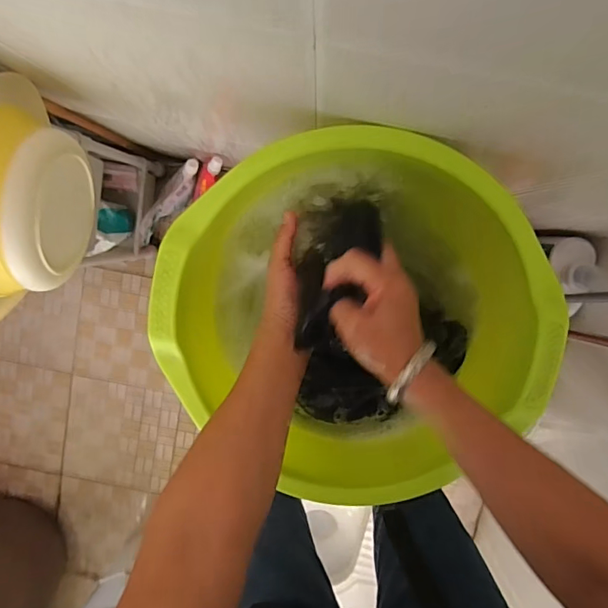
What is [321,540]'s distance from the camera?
1.50 m

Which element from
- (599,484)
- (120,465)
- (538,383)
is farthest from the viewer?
(120,465)

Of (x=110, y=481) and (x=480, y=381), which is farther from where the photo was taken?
(x=110, y=481)

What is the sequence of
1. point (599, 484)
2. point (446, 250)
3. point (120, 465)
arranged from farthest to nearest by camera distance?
point (120, 465)
point (599, 484)
point (446, 250)

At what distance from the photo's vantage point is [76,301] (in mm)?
1239

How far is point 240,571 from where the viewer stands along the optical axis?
0.35 metres

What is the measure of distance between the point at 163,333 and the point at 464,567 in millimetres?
516

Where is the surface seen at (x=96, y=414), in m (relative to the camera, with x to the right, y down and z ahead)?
(-0.576, 0.307, 1.283)

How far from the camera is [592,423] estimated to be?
917 mm

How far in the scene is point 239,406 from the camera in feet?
1.37

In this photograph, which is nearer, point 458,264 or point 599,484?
point 458,264

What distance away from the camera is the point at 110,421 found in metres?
1.29

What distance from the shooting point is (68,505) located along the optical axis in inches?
52.96

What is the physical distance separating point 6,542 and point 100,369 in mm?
475

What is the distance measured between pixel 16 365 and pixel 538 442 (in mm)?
1362

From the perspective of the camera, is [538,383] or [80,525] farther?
[80,525]

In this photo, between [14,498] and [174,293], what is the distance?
4.174ft

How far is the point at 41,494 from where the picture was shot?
51.97 inches

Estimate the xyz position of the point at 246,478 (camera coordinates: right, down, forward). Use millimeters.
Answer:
(-48, 146, 385)

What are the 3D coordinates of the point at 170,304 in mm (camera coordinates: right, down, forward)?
(-138, 1, 477)

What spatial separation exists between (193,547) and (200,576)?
0.02 metres

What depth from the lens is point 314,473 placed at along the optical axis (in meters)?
0.54

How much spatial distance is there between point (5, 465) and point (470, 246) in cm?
142.7
